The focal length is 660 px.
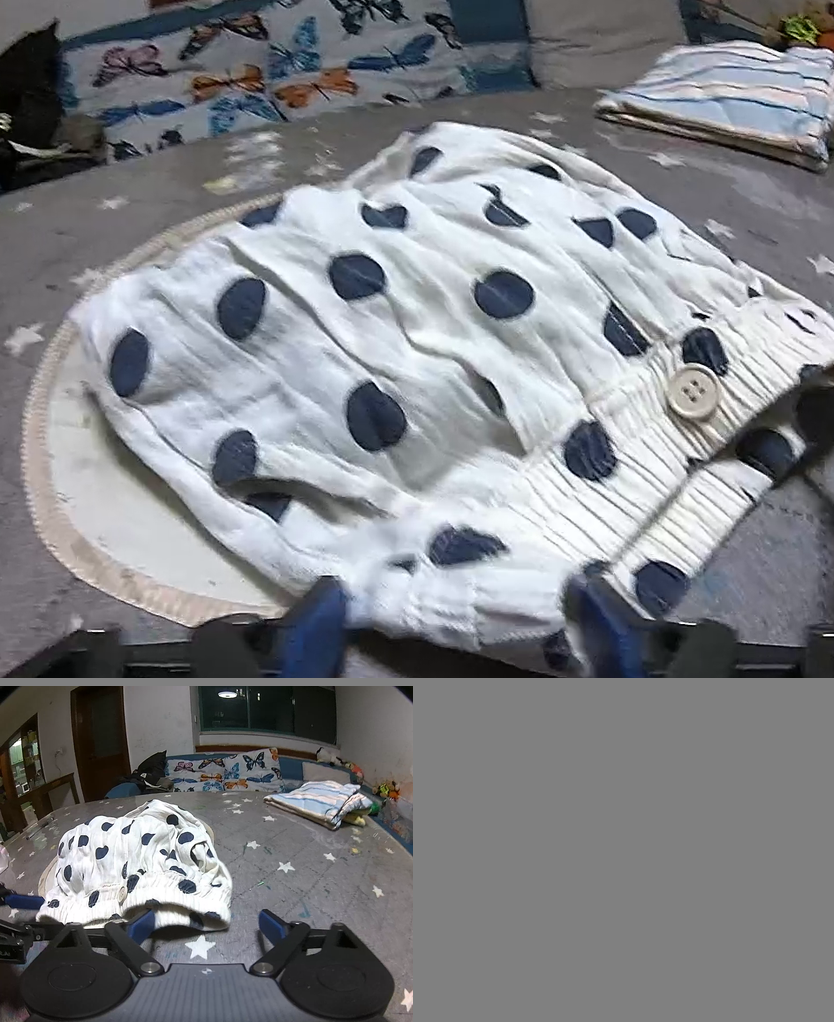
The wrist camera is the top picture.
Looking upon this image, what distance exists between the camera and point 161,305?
0.217 meters

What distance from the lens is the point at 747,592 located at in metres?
0.161

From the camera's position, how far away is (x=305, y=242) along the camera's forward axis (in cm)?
21.9

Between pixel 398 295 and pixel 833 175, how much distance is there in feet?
1.449

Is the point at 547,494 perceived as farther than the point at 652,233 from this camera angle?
No

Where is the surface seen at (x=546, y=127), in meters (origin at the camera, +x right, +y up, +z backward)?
(0.102, 0.176, -0.515)

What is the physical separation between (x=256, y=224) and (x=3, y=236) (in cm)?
32.0

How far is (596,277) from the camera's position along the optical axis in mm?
220

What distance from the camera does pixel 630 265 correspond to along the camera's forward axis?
0.735 feet

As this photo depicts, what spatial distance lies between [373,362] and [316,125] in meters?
0.405

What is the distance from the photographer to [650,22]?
1962 millimetres

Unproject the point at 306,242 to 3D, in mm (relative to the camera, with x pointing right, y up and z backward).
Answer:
(-37, 33, -219)

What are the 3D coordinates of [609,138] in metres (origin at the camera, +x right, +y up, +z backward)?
(0.148, 0.161, -0.490)

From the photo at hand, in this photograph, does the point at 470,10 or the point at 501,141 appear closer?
the point at 501,141

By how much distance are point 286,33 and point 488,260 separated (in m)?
1.761

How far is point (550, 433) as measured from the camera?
19.1cm

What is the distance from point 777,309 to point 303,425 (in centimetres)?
16.7

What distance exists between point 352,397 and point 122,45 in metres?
1.860

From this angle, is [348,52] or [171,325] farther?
[348,52]

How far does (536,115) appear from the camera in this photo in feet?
1.786

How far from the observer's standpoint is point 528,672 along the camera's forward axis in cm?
14.6

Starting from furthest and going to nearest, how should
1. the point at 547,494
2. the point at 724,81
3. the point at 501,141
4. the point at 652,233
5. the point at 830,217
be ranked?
1. the point at 724,81
2. the point at 830,217
3. the point at 501,141
4. the point at 652,233
5. the point at 547,494

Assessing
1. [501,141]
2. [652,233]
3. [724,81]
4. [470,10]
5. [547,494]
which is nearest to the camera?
[547,494]
